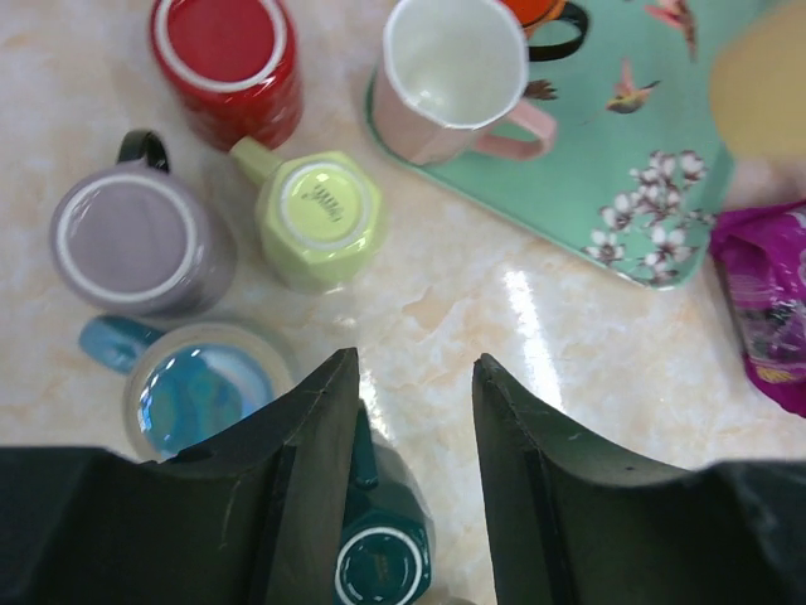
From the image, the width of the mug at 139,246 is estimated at 8.0 cm.
